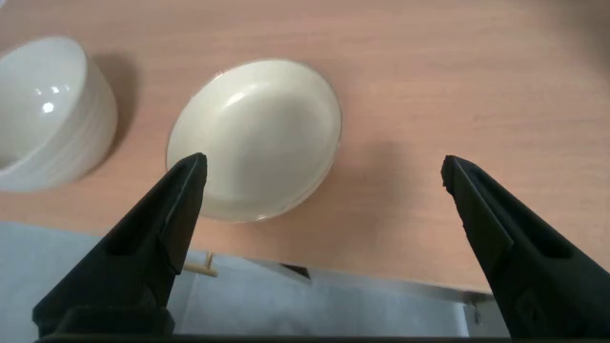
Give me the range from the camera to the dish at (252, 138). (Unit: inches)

roughly 10.8 in

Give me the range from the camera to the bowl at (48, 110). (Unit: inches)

roughly 12.5 in

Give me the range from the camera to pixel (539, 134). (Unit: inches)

roughly 8.7 in

